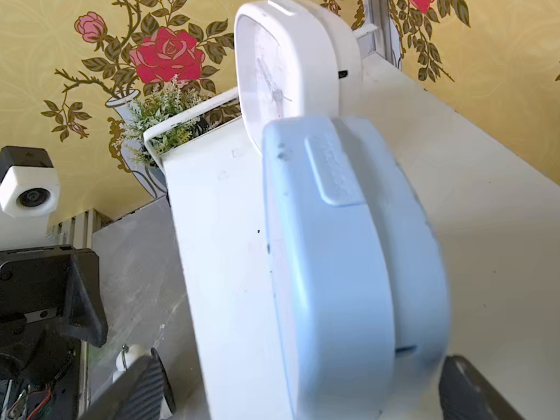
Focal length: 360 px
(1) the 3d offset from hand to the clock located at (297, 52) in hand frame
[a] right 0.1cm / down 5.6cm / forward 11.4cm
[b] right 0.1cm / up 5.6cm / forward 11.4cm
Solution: b
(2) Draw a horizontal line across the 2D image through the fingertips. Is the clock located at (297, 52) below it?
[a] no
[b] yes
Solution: a
